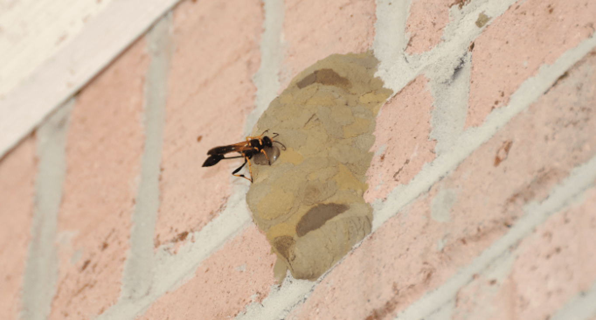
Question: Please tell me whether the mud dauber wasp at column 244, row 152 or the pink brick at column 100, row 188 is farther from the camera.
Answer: the pink brick

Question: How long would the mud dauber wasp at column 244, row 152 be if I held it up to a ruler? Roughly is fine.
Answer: 1 inch

